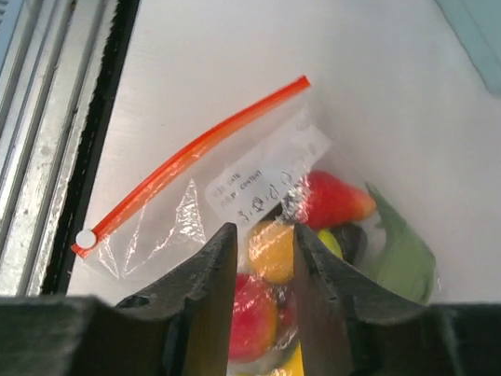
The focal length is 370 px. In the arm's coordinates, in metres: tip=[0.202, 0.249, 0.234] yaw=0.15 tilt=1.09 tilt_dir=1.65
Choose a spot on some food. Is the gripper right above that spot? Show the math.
Food: at (253, 309)
Going straight down, the gripper lands at: (236, 248)
Offset right in the image: about 0.012 m
Offset up in the image: about -0.050 m
Image right, in the arm's axes = (cos(yaw), sin(yaw)) = (cos(0.15), sin(0.15)) = (0.989, 0.149)
Image up, in the arm's axes = (-sin(yaw), cos(yaw)) = (-0.149, 0.989)
Move = offset right * image right + offset up * image up = 0.012 * (0.989, 0.149) + (-0.050) * (-0.149, 0.989) = (0.019, -0.048) m
New position = tip + move = (0.202, 0.249) + (0.019, -0.048) = (0.221, 0.201) m
Distance to move = sqrt(0.019^2 + (-0.048)^2) = 0.052 m
Lined up (within 0.02 m)? 0.052 >= 0.02, so no
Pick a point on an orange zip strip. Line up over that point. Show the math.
Orange zip strip: at (196, 150)
Going straight down, the gripper lands at: (236, 248)
Offset right in the image: about -0.039 m
Offset up in the image: about 0.079 m
Image right, in the arm's axes = (cos(yaw), sin(yaw)) = (cos(0.15), sin(0.15)) = (0.989, 0.149)
Image up, in the arm's axes = (-sin(yaw), cos(yaw)) = (-0.149, 0.989)
Move = offset right * image right + offset up * image up = -0.039 * (0.989, 0.149) + 0.079 * (-0.149, 0.989) = (-0.050, 0.072) m
New position = tip + move = (0.202, 0.249) + (-0.050, 0.072) = (0.152, 0.321) m
Distance to move = sqrt((-0.050)^2 + 0.072^2) = 0.088 m
Lined up before the move (within 0.02 m)? 0.088 >= 0.02, so no
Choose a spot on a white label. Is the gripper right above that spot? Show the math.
White label: at (256, 183)
Going straight down, the gripper lands at: (236, 248)
Offset right in the image: about 0.013 m
Offset up in the image: about 0.055 m
Image right, in the arm's axes = (cos(yaw), sin(yaw)) = (cos(0.15), sin(0.15)) = (0.989, 0.149)
Image up, in the arm's axes = (-sin(yaw), cos(yaw)) = (-0.149, 0.989)
Move = offset right * image right + offset up * image up = 0.013 * (0.989, 0.149) + 0.055 * (-0.149, 0.989) = (0.005, 0.056) m
New position = tip + move = (0.202, 0.249) + (0.005, 0.056) = (0.207, 0.305) m
Distance to move = sqrt(0.005^2 + 0.056^2) = 0.056 m
Lined up (within 0.02 m)? 0.056 >= 0.02, so no
